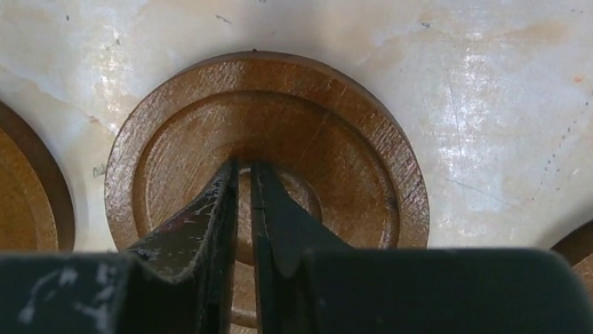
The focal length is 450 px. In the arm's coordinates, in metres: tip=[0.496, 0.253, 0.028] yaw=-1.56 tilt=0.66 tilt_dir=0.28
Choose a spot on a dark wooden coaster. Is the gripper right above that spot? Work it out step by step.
Dark wooden coaster: at (592, 248)
Going straight down, the gripper lands at: (248, 157)
Gap right in the picture: about 0.108 m
Gap up in the picture: about -0.018 m
Picture right, in the arm's axes = (cos(yaw), sin(yaw)) = (cos(-1.56), sin(-1.56)) = (0.011, -1.000)
Picture up, in the arm's axes = (-sin(yaw), cos(yaw)) = (1.000, 0.011)
Move = gap right * picture right + gap up * picture up = 0.108 * (0.011, -1.000) + (-0.018) * (1.000, 0.011) = (-0.017, -0.108) m
New position = tip + move = (0.496, 0.253) + (-0.017, -0.108) = (0.479, 0.145) m
Distance to move = sqrt((-0.017)^2 + (-0.108)^2) = 0.109 m
Lined up (within 0.02 m)? 0.109 >= 0.02, so no
